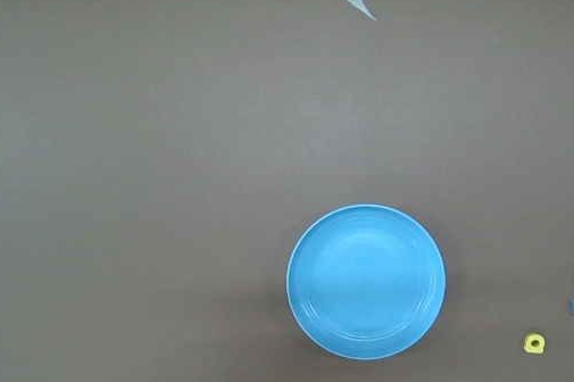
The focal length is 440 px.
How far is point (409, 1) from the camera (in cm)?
53.2
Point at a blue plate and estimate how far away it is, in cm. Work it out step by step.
Position in the image: (365, 279)
Edges: (287, 281), (444, 281)
Size in the image = 444 - 287 = 157 px
Real size: about 19.7 cm
Distance from the camera = focal length * real size / size in the image = 440 * 19.7 / 157 = 55.2 cm
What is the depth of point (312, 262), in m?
0.560
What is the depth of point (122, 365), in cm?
58.9
